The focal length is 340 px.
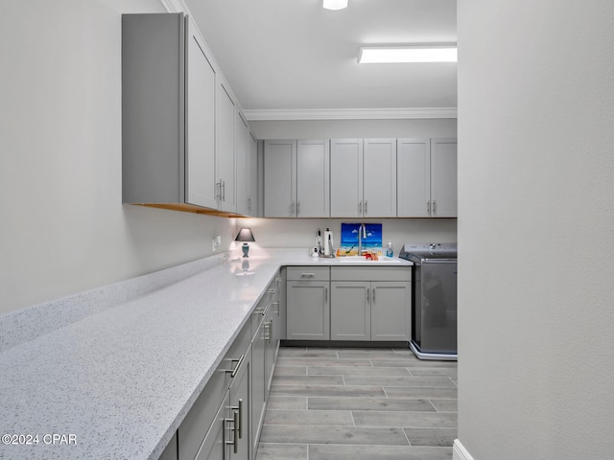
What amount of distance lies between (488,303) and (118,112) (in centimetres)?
188

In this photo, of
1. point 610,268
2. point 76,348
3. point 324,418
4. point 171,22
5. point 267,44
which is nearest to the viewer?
point 610,268

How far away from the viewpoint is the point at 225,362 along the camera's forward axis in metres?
1.09

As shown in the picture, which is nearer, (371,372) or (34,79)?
(34,79)

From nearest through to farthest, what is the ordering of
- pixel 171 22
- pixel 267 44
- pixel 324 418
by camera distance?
pixel 171 22 < pixel 324 418 < pixel 267 44

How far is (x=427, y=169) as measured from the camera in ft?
12.5

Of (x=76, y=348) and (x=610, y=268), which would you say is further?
(x=76, y=348)

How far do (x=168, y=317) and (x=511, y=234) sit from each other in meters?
1.32

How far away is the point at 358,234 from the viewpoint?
4.14m

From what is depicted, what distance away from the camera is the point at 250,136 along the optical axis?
347 centimetres

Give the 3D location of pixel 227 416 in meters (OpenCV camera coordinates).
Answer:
(-0.26, 0.62, 1.12)

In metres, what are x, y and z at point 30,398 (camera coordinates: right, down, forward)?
(-0.59, 0.36, 0.72)

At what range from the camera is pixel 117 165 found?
163 centimetres

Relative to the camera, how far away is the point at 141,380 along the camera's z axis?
0.78 meters

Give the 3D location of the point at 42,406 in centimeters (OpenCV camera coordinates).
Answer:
(-53, 35, 68)

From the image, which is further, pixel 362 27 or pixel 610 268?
pixel 362 27

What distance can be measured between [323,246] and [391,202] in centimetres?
95

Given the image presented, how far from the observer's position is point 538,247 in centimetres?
107

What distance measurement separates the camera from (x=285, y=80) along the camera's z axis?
10.6ft

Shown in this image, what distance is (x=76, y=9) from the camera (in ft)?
4.40

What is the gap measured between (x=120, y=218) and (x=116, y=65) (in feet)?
2.41

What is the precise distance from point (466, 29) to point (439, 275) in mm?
2269

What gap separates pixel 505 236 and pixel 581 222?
1.23 ft
